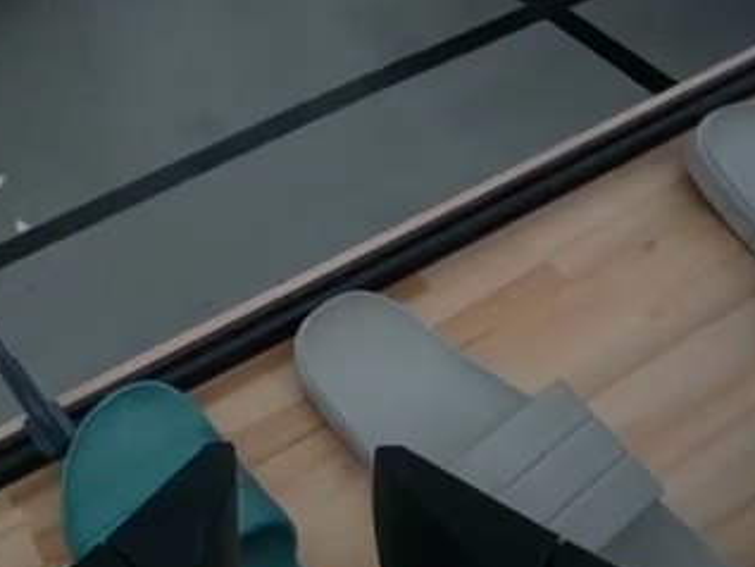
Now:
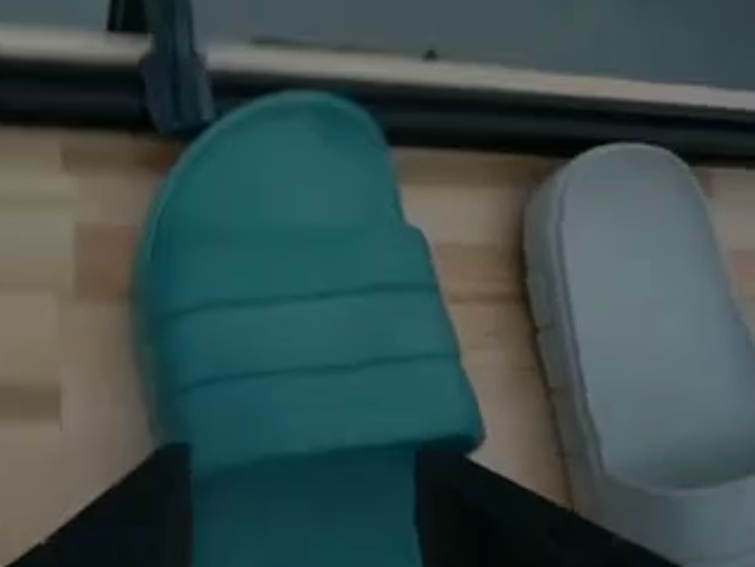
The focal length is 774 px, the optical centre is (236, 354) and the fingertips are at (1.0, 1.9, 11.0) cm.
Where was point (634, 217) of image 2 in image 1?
[353, 341]
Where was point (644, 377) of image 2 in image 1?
[412, 427]
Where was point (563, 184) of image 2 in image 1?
[298, 351]
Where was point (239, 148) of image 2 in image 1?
[90, 442]
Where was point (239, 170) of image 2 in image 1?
[94, 454]
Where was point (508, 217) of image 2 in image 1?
[292, 383]
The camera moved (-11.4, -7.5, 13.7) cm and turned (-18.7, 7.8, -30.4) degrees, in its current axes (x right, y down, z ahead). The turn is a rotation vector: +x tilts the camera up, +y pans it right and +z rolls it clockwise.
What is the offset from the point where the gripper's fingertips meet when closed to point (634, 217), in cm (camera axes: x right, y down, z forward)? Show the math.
Same point in image 1: (353, 341)
Lens distortion: small
Corrected for the turn = (353, 341) rotated by (18.7, -7.8, 30.4) degrees = (312, 129)
Disparity in x = 312 - 634 = -322 px
Pixels from centre = 312 - 236 = 76 px
Depth = (focal length * move right - pixels from centre * move ahead) / disparity = (774 * (-11.4) - 76 * 13.7) / (-322) = (-8823.6 - 1041.2) / (-322) = -9864.8 / (-322) = 30.6 cm
Right of the camera ~ 15.9 cm
Down from the camera ~ -5.4 cm
From the fingertips = (right, down, depth) - fingertips = (15.9, -5.4, 30.6) - (1.0, 1.9, 11.0) = (14.9, -7.3, 19.6) cm
Between the fingers? no
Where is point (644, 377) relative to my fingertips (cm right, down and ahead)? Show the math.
Same point in image 1: (412, 427)
Lens distortion: small
Corrected for the turn = (412, 427) rotated by (18.7, -7.8, 30.4) degrees = (314, 235)
Disparity in x = 314 - 644 = -330 px
Pixels from centre = 314 - 236 = 78 px
Depth = (focal length * move right - pixels from centre * move ahead) / disparity = (774 * (-11.4) - 78 * 13.7) / (-330) = (-8823.6 - 1068.6) / (-330) = -9892.2 / (-330) = 30.0 cm
Right of the camera = (x - centre x) * depth / focal length = (644 - 236) * 30.0 / 774 = 15.8 cm
Down from the camera = (y - centre y) * depth / focal length = (377 - 354) * 30.0 / 774 = 0.9 cm
From the fingertips = (right, down, depth) - fingertips = (15.8, 0.9, 30.0) - (1.0, 1.9, 11.0) = (14.8, -1.0, 19.0) cm
Between the fingers? no
